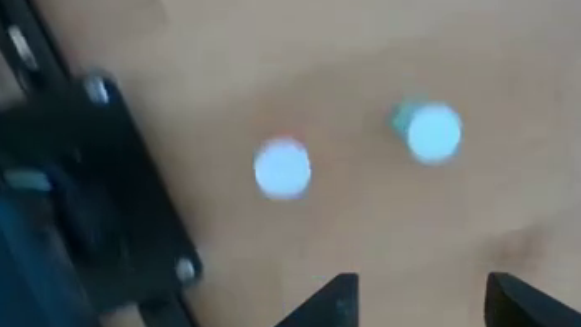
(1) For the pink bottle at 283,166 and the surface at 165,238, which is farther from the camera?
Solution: the surface at 165,238
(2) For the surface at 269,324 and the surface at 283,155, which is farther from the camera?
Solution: the surface at 269,324
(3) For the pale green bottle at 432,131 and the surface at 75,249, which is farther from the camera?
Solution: the surface at 75,249
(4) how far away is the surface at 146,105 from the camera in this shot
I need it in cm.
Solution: 31.7 cm
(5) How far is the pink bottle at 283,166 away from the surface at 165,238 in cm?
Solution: 8.8 cm
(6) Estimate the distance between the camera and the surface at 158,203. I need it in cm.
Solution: 30.3 cm
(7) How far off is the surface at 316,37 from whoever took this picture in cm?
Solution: 30.7 cm
